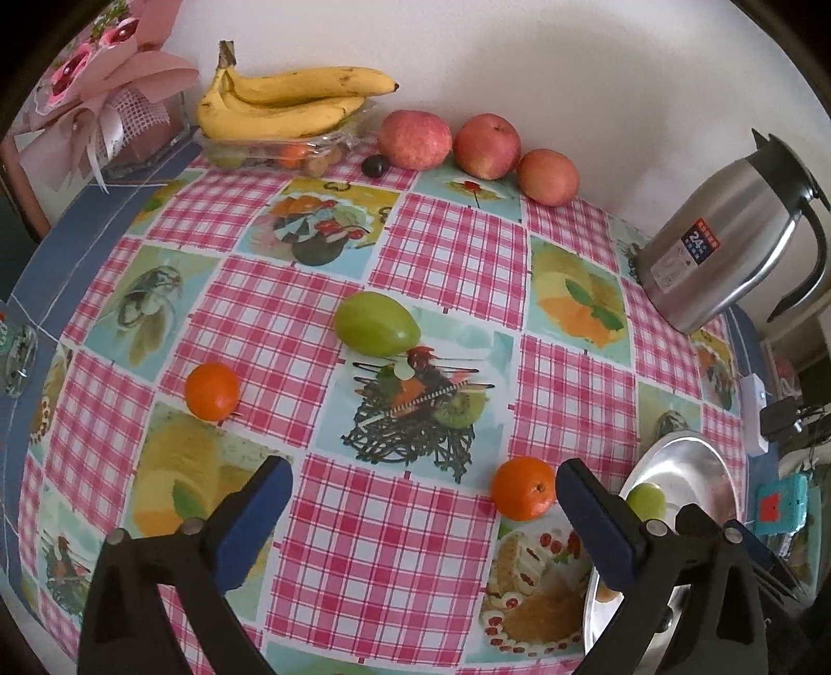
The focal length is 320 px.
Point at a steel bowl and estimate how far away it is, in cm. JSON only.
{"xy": [685, 465], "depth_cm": 20.8}
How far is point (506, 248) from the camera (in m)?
0.265
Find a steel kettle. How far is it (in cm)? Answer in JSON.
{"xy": [679, 270], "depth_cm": 24.4}
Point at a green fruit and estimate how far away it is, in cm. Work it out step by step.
Position in the image: (373, 324)
Edge pixels: (339, 305), (412, 347)
Size in the image = √((412 − 339)² + (347 − 305)²) = 84 px
Real size ≈ 5.1 cm
Distance from the camera = focal length × real size / size in the image = 320 × 5.1 / 84 = 19.4 cm
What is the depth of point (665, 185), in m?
0.281
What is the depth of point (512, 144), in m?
0.271
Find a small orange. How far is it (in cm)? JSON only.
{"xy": [523, 481], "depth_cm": 16.1}
